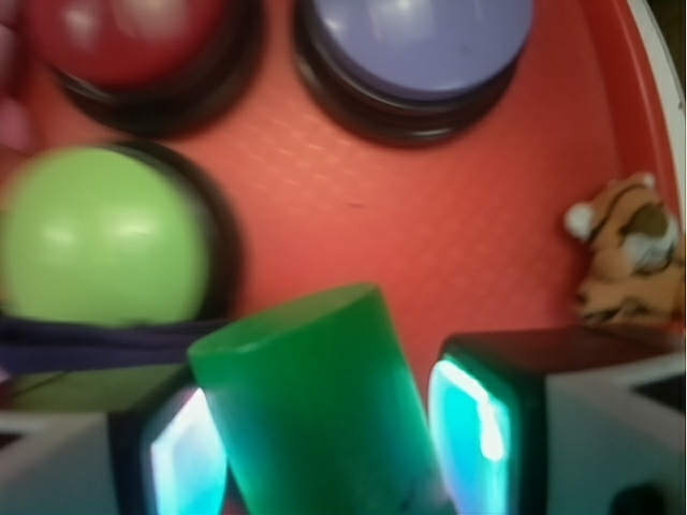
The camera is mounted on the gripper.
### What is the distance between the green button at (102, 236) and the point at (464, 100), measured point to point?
120 millimeters

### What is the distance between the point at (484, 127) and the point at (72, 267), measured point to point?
155 millimeters

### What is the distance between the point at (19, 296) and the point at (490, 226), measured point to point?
170 millimeters

